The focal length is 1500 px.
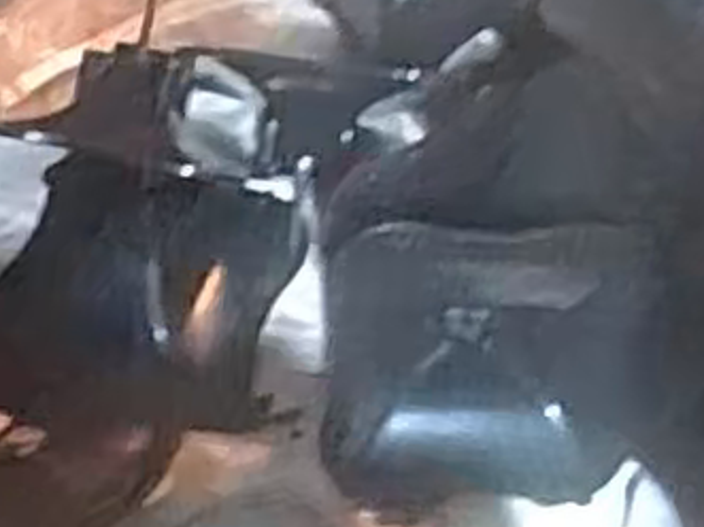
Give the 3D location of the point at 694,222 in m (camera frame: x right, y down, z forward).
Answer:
(0.195, -0.023, 0.872)

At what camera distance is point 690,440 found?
35.78 inches

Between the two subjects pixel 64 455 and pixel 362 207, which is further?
pixel 362 207

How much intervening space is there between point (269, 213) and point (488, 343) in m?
0.212

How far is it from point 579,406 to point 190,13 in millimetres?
420

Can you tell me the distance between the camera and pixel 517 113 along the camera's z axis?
932mm

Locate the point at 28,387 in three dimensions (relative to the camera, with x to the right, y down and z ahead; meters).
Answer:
(-0.198, 0.076, 0.908)

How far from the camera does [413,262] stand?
896 mm

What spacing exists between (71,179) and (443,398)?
0.321m

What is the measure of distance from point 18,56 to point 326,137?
22.1 cm

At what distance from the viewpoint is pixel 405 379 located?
92.6 cm

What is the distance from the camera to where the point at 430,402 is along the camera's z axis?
0.928m

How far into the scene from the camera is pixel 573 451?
3.044 ft

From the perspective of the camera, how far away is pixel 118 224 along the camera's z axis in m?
1.063

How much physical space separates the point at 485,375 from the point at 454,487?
0.234ft

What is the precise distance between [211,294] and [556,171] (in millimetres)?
280

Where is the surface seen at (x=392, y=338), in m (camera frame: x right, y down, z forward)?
(0.024, 0.046, 0.918)

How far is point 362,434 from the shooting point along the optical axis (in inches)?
36.93

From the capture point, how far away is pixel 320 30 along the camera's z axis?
3.706 feet
